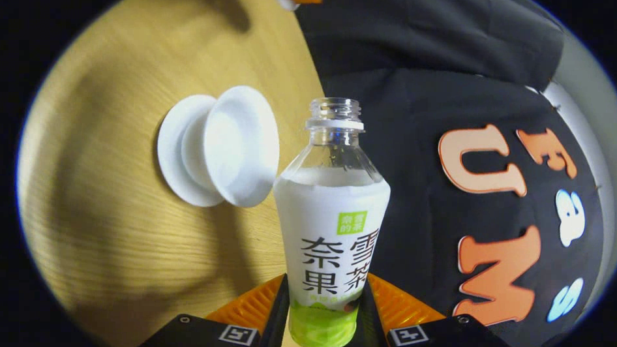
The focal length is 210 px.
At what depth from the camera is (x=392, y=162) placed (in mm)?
622

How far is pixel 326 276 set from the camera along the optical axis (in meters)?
0.093

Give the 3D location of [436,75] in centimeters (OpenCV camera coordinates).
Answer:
(60.2, -55.8, 77.0)

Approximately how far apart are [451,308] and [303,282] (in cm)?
52.9

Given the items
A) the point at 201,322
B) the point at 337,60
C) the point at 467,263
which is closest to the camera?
the point at 201,322

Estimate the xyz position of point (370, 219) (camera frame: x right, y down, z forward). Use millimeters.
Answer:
(28, 23, 88)

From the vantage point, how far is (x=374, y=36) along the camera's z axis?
0.598 m

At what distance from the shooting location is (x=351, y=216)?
0.083m

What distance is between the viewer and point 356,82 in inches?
33.78

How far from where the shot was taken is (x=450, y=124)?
619 mm

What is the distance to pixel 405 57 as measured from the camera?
0.700 meters

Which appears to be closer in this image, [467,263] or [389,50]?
[467,263]

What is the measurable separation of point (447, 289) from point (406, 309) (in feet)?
1.575

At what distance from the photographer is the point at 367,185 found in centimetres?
8.6

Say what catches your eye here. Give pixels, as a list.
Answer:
- water bottle [332, 232]

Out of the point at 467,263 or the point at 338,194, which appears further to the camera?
the point at 467,263

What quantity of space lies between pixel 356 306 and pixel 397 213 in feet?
1.561

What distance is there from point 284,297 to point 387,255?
0.463 metres
